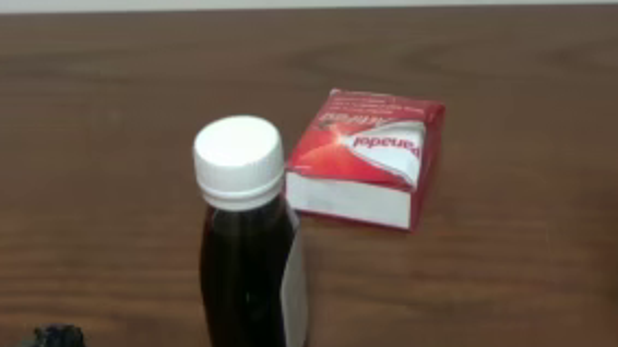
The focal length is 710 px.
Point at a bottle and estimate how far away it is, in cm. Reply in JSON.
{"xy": [254, 254], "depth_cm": 25.0}
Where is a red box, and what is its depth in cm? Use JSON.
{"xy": [365, 156], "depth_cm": 36.8}
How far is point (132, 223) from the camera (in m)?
0.37
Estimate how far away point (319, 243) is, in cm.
36.5
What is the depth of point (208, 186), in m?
0.24
